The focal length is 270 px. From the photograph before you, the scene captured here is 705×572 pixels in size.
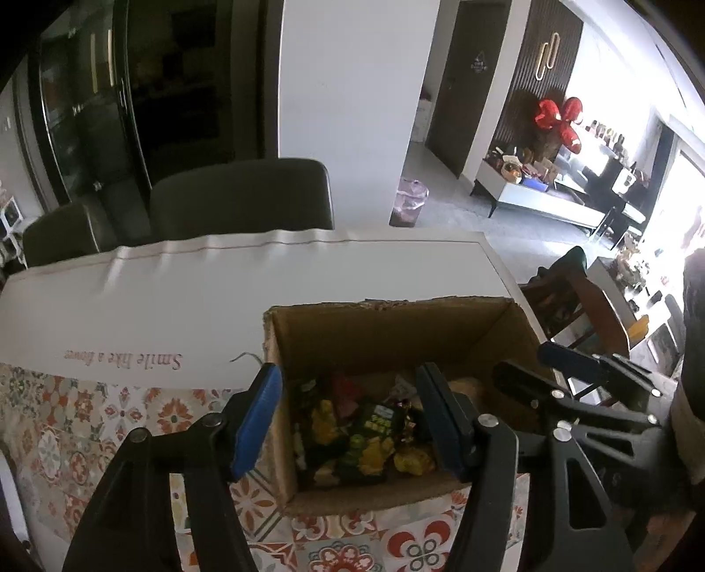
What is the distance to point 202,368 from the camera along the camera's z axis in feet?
1.01

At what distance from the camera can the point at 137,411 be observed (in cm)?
25.0

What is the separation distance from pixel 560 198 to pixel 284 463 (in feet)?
9.43

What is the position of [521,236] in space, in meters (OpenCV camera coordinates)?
(1.454, -0.527, 1.913)

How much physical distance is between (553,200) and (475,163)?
0.83 m

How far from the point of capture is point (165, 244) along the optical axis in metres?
0.43

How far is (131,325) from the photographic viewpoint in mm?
323

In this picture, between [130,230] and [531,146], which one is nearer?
[130,230]

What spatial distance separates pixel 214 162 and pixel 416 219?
50.20 inches

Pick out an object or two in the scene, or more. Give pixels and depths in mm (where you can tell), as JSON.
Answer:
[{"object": "table", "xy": [176, 299], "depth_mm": 363}, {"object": "green pack", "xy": [366, 436], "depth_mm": 235}, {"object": "patterned cloth", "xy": [88, 418]}, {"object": "box", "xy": [397, 335], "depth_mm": 248}]

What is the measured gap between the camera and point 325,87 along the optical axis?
0.83 m

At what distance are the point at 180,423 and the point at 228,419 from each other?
0.26 metres

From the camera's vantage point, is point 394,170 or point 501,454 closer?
point 501,454

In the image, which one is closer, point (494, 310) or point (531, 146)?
point (494, 310)

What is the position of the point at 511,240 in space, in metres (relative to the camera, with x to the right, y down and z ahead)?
(1.293, -0.467, 1.850)

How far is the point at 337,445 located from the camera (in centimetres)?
23.9

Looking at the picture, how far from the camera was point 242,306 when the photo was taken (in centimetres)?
37.2

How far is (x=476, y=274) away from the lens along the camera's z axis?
47.0 cm
